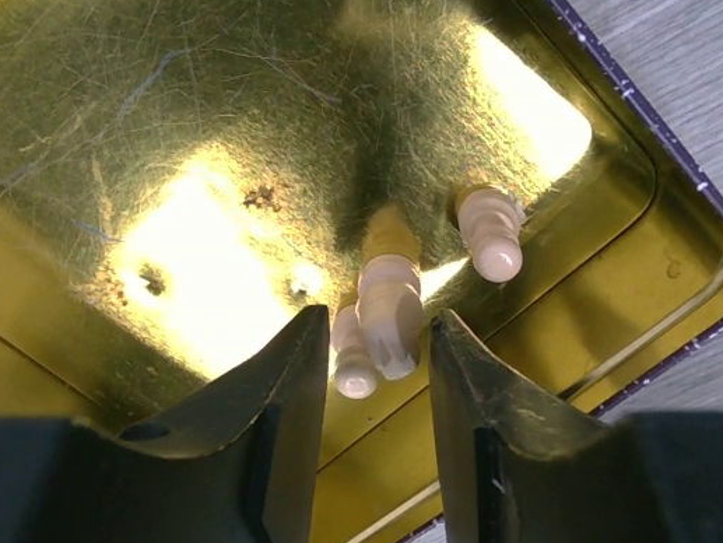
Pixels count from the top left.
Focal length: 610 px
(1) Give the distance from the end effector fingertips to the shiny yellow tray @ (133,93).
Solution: 3 inches
